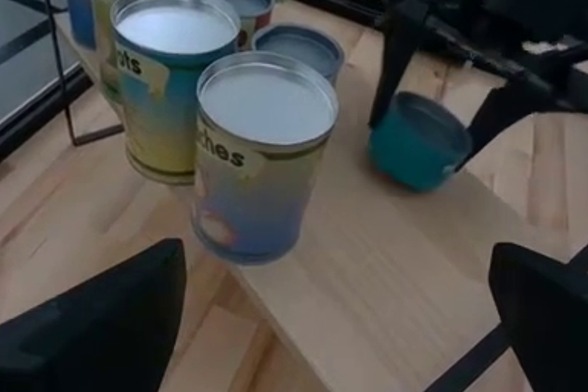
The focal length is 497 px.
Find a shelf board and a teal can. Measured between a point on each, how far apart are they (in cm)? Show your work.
Shelf board: pixel (377, 284), depth ≈ 29.6 cm
Teal can: pixel (419, 145), depth ≈ 32.6 cm
Gap in the image plane ≈ 9.1 cm
Depth gap = 32.6 - 29.6 = 3.0 cm
Total distance = √(gap in the image plane² + depth gap²) = √(9.1² + 3.0²) = 9.6 cm
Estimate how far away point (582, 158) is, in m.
0.66
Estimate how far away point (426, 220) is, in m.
0.34
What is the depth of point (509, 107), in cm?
33.4
